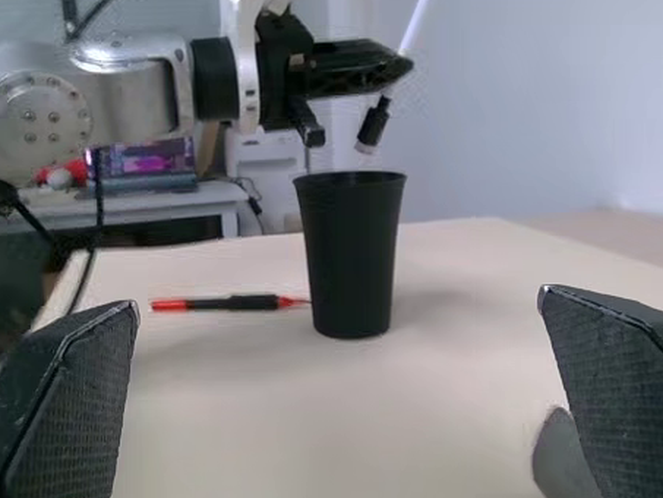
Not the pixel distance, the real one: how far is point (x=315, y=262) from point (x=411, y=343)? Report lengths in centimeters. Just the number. 8.9
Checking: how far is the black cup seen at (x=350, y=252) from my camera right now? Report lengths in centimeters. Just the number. 39.8
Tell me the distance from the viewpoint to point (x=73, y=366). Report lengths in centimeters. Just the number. 6.9
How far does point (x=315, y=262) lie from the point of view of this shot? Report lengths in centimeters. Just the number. 41.3
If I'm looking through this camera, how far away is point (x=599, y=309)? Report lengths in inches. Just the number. 3.4
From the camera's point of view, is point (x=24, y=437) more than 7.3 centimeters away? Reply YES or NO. NO
